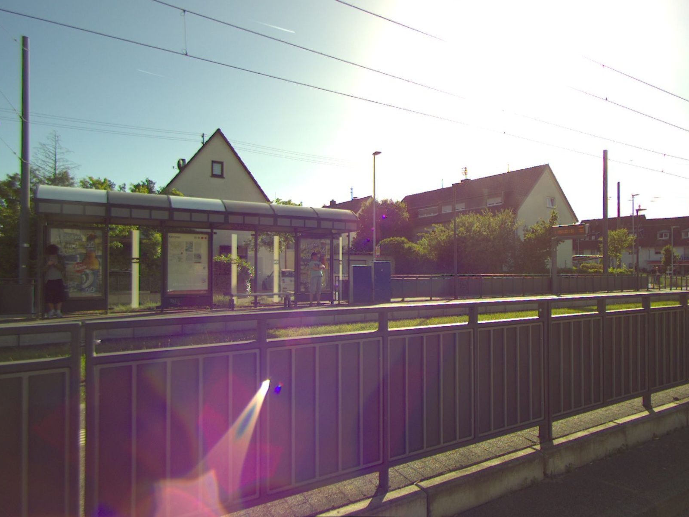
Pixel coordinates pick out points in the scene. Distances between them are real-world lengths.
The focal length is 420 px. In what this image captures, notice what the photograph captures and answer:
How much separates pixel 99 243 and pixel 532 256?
32207 millimetres

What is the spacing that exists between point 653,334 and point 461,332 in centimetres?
552

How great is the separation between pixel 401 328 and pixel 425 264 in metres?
26.3

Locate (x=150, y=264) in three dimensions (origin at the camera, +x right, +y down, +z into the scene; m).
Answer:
(-9.35, 0.29, 20.59)

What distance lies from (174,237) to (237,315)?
353 cm

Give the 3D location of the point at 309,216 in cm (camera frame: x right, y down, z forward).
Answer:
(-104, -119, 1268)

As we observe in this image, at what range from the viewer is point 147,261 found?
20502mm

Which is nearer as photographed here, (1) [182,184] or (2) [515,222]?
(1) [182,184]

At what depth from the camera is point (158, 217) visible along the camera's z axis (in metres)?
12.2

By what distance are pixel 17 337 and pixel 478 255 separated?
2884 cm

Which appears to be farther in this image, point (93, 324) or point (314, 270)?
point (314, 270)

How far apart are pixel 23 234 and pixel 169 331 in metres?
13.8

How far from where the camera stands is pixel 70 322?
29.1 feet

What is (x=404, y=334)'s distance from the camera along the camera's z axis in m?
8.69

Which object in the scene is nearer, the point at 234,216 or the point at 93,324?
the point at 93,324

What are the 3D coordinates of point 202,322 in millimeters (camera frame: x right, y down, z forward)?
(-3373, 1463, 10127)

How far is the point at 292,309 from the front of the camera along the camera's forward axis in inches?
442

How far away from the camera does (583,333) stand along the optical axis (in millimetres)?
3285

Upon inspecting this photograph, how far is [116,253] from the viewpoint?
788 inches

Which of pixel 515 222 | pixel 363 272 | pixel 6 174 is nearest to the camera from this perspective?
pixel 363 272

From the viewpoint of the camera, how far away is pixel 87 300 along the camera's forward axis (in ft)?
37.2

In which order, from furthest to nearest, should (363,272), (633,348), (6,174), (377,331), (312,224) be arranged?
(6,174) > (363,272) > (312,224) > (377,331) > (633,348)

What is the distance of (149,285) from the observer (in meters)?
20.6
